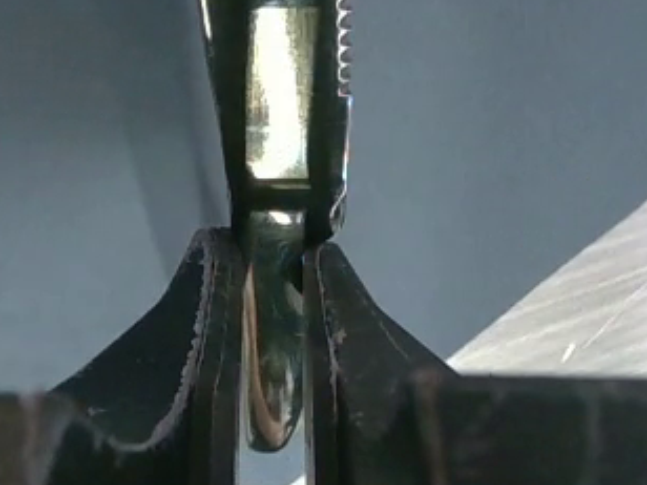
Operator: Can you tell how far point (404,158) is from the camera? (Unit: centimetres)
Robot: Point (404,158) sits about 19.8 centimetres away.
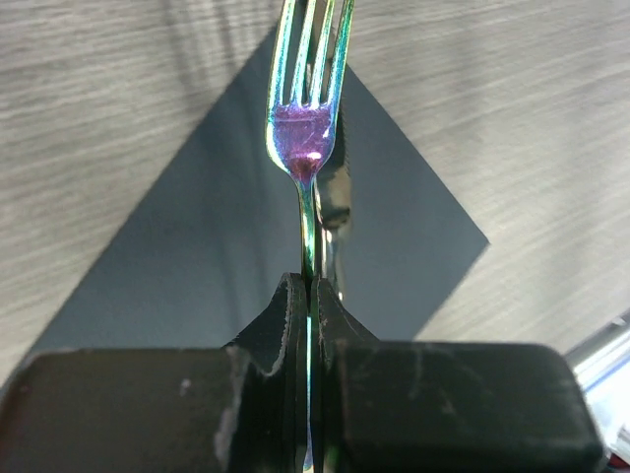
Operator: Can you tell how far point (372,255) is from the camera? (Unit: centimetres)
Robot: Point (372,255) sits about 21.9 centimetres away.
